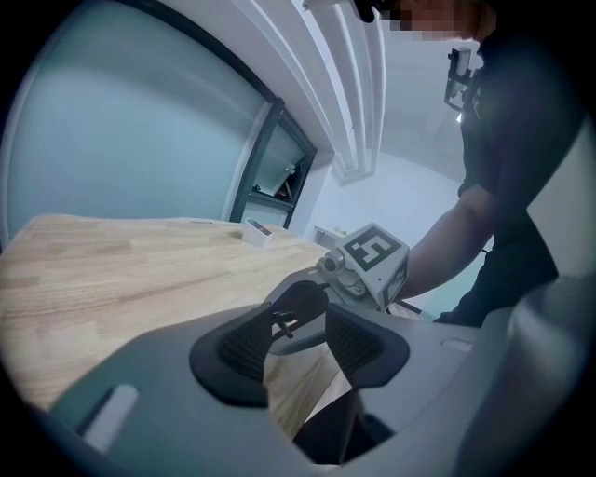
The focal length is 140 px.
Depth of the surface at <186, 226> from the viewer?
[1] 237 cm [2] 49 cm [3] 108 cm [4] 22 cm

[2] 49 cm

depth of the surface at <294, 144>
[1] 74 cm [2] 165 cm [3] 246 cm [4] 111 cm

[2] 165 cm

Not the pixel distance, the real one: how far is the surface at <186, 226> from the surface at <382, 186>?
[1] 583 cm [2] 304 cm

[2] 304 cm

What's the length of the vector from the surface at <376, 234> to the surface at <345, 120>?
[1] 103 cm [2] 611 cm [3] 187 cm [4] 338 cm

[3] 187 cm

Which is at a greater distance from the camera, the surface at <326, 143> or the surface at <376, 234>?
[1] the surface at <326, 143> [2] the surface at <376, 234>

[1] the surface at <326, 143>

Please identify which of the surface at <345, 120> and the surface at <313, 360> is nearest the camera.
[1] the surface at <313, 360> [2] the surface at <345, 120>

[1] the surface at <313, 360>

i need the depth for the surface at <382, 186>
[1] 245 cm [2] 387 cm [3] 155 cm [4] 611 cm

[1] 245 cm

